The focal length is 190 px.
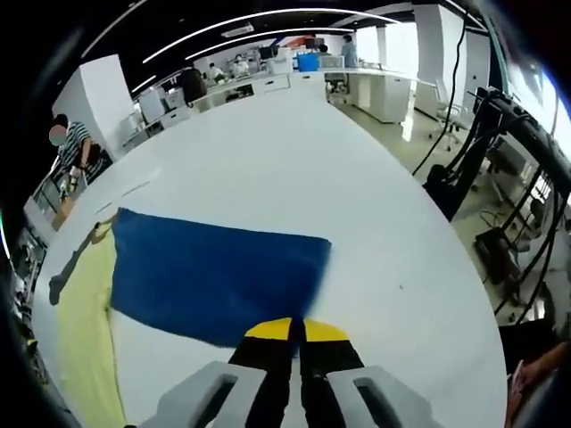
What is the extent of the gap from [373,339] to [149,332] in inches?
7.63

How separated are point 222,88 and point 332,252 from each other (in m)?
2.551

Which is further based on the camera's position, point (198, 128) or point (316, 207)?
point (198, 128)

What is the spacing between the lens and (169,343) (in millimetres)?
116

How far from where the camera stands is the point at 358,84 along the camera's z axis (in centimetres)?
210.3

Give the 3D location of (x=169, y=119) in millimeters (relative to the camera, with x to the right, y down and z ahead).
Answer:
(-1438, -1290, 1550)

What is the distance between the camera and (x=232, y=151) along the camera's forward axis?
0.307 m

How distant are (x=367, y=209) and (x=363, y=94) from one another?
120.60 inches

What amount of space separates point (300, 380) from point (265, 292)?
0.227 ft

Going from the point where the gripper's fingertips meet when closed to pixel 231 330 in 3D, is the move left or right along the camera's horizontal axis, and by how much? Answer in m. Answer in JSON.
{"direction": "left", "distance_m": 0.057}

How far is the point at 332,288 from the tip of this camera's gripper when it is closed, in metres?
0.022

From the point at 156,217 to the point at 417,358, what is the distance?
33.6 cm

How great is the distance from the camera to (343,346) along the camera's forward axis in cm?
7.3

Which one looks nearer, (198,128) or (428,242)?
(428,242)

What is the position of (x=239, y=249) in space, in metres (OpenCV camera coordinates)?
(-0.048, 0.016, 0.165)

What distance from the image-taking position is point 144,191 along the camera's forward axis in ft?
0.974

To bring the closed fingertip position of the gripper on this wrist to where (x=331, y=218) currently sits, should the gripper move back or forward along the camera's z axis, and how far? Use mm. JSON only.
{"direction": "forward", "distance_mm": 46}

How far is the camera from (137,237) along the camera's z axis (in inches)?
7.94

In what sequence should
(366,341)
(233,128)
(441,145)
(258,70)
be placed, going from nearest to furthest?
(366,341) < (233,128) < (441,145) < (258,70)

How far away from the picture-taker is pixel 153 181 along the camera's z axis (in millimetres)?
312

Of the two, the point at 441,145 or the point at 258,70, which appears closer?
the point at 441,145

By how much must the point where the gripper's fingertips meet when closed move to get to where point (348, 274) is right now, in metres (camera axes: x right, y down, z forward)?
(0.031, -0.022, 0.010)

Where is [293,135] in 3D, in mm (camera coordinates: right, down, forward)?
(1, -169, 306)

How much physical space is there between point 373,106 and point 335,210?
9.360 ft

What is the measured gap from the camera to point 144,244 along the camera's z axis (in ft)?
0.626

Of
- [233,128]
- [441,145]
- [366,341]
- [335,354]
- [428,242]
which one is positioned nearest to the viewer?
[335,354]

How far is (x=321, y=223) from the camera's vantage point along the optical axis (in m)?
0.172
